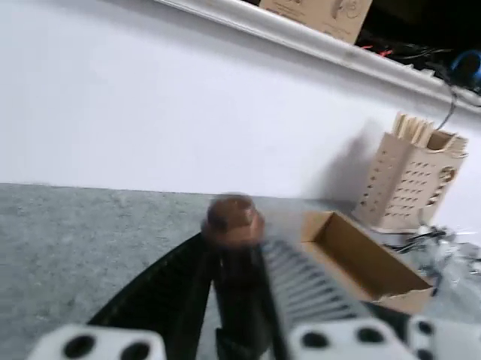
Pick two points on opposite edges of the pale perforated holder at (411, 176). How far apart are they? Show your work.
Actual size: about 12.6 cm
Edges: (372, 163), (444, 195)
Size in pixels = sqrt((444 - 372)^2 + (195 - 163)^2) = 79 px
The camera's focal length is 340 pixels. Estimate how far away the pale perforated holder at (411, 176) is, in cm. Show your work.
Distance = focal length * actual size / size in pixels = 340 * 12.6 / 79 = 54.2 cm
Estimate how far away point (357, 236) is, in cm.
41.6
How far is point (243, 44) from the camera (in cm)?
44.1
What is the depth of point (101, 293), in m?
0.274
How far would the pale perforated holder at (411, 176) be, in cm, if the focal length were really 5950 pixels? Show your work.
Distance = focal length * actual size / size in pixels = 5950 * 12.6 / 79 = 949.0 cm
